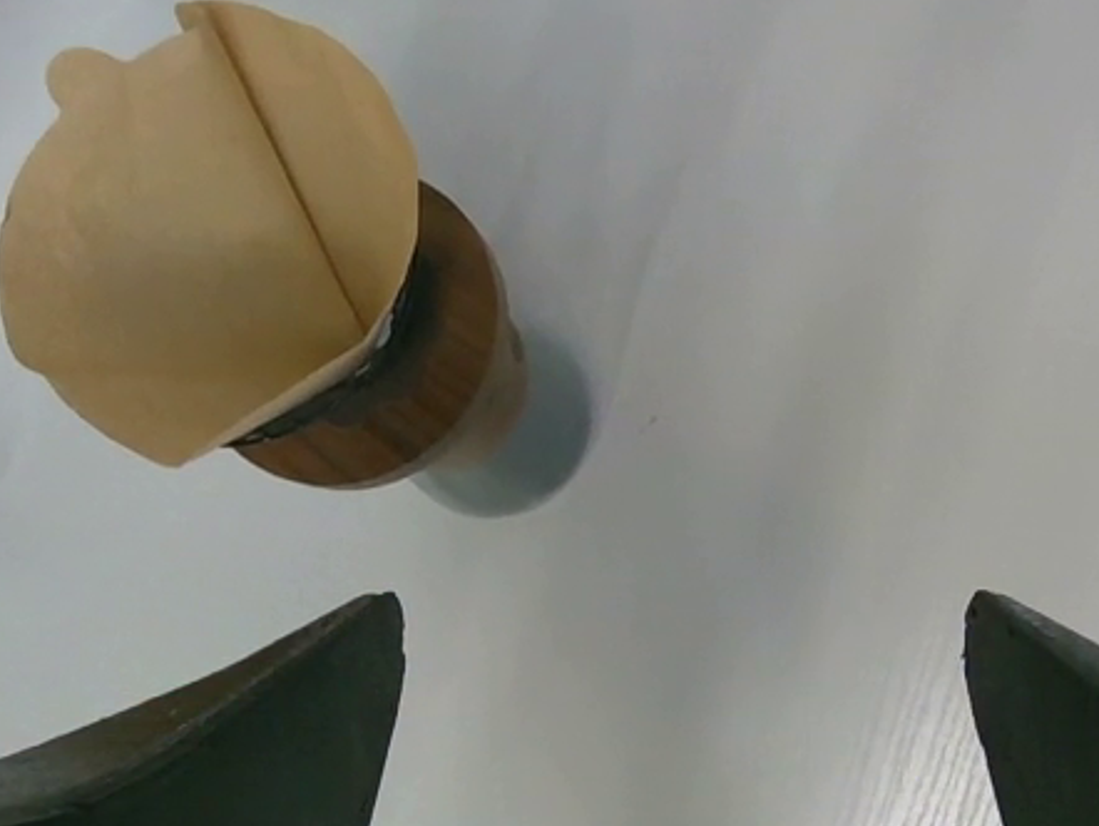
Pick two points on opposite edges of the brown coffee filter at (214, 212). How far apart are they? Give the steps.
Physical size ≈ 10.7 cm
Edges: (141, 453), (275, 16)
Apparent size = √((275 - 141)² + (453 - 16)²) = 457 px
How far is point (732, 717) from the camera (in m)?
0.400
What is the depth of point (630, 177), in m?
0.433
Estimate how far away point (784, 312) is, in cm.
41.6
